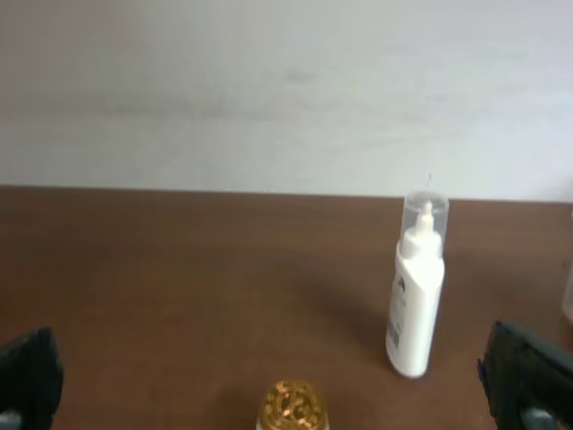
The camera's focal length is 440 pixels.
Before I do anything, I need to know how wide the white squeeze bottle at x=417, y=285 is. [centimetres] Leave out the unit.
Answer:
3.1
